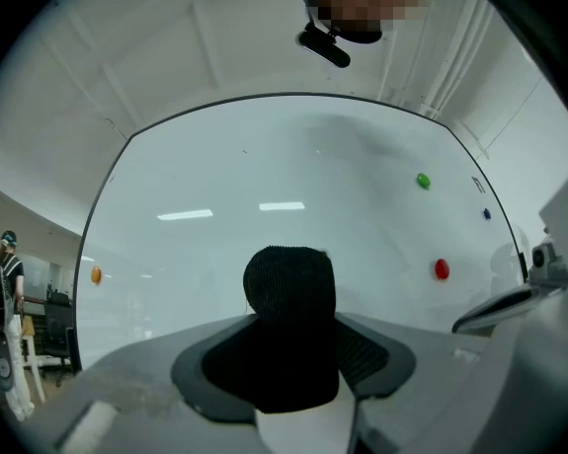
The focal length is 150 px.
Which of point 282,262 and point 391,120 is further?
point 391,120

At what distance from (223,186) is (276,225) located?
99 mm

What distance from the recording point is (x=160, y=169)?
0.231m

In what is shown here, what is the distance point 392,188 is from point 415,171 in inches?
3.53

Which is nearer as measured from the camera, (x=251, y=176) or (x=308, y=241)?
(x=308, y=241)

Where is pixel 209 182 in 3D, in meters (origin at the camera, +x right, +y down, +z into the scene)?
(-0.110, -0.068, 0.206)

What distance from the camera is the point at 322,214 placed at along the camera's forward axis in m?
0.178

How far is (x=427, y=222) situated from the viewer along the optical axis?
17.0 centimetres

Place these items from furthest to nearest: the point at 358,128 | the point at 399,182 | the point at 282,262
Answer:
1. the point at 358,128
2. the point at 399,182
3. the point at 282,262

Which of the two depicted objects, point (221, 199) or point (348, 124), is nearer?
point (221, 199)

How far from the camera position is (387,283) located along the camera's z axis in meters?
0.140

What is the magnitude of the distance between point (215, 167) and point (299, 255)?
20.7 cm

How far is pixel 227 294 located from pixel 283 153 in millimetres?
214

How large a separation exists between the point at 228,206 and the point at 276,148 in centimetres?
12.7

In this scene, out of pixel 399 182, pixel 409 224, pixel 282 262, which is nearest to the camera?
pixel 282 262

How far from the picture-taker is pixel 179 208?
0.189 metres

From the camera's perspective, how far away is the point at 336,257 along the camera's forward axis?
0.512 ft

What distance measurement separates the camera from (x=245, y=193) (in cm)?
19.4

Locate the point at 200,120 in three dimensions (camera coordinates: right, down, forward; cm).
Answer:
(-20.4, -26.1, 29.6)

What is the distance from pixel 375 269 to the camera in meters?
0.148

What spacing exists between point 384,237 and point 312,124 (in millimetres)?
247

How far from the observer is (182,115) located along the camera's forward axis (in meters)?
0.326

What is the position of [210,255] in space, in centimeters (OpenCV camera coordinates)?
(-8.5, 3.2, 16.1)
